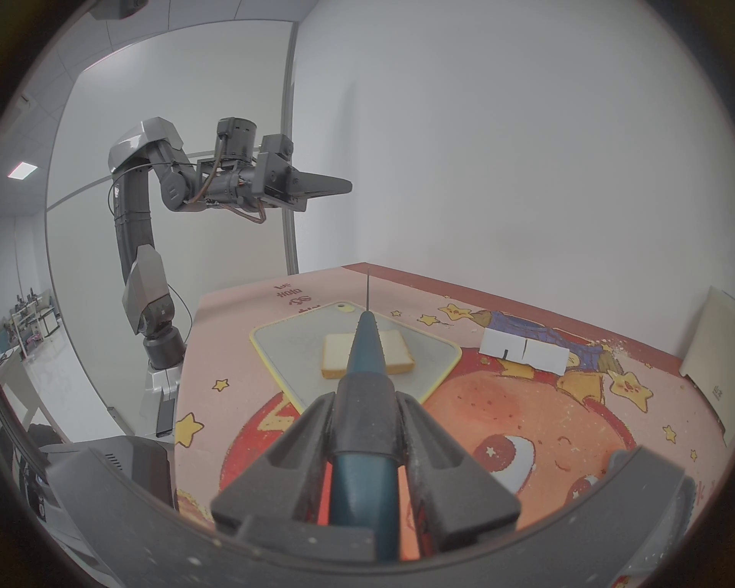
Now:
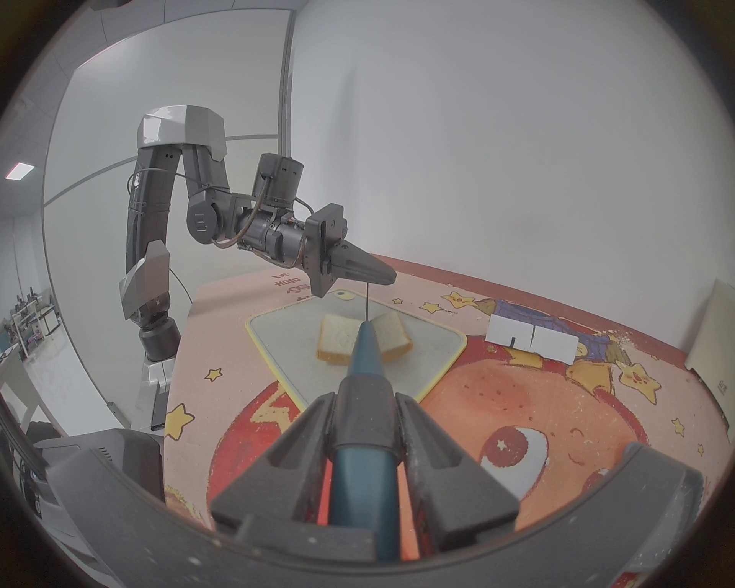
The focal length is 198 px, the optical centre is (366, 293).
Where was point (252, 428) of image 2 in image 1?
[260, 436]
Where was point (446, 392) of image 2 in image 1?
[440, 403]
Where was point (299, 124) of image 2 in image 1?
[301, 134]
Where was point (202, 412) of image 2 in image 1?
[211, 421]
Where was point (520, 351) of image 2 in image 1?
[513, 363]
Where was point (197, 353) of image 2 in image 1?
[204, 363]
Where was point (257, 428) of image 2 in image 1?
[264, 435]
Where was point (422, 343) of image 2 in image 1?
[419, 355]
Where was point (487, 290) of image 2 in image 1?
[483, 301]
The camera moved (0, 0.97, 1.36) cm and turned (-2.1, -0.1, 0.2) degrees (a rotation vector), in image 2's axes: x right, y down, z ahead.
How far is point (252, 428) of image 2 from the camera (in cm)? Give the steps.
Match in image 1: (260, 436)
Lens distortion: too large to triangulate
Estimated depth ≈ 12.3 cm
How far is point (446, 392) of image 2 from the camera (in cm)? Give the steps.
Match in image 1: (440, 403)
Lens distortion: too large to triangulate
Estimated depth ≈ 15.8 cm
